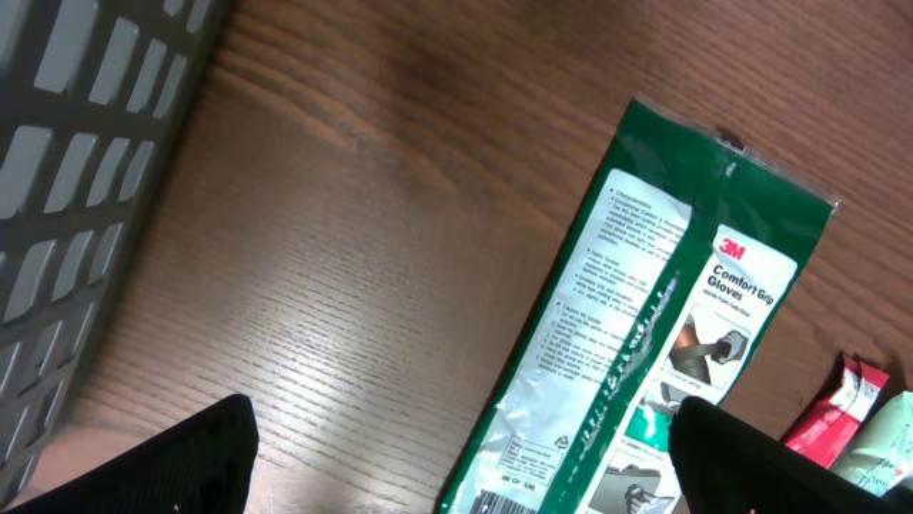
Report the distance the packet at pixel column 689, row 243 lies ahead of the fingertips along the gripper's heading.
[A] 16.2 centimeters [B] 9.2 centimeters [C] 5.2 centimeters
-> [A] 16.2 centimeters
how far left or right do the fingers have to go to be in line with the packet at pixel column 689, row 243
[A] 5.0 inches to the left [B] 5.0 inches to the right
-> [B] 5.0 inches to the right
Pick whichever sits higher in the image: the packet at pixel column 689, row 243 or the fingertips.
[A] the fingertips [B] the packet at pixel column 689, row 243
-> [B] the packet at pixel column 689, row 243
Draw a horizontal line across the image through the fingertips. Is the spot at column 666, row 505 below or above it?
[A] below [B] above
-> [A] below
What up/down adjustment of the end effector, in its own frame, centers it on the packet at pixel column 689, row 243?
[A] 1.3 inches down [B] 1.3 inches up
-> [A] 1.3 inches down
